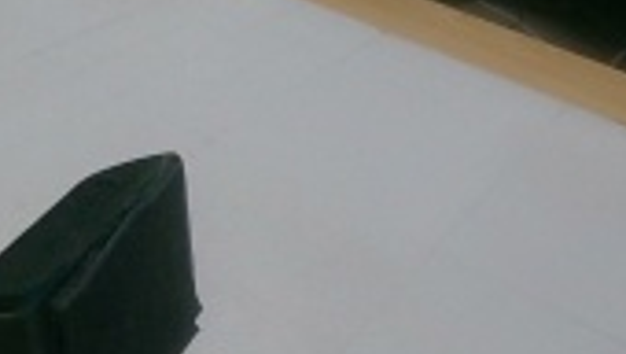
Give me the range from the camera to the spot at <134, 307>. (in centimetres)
8.5 cm
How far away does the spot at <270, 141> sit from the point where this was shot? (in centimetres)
38.3 cm
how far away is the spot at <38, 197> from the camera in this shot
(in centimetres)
34.3 cm
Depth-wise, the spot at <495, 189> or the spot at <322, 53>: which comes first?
the spot at <495, 189>
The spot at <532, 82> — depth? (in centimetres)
47.6 cm
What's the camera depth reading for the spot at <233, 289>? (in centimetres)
30.6 cm
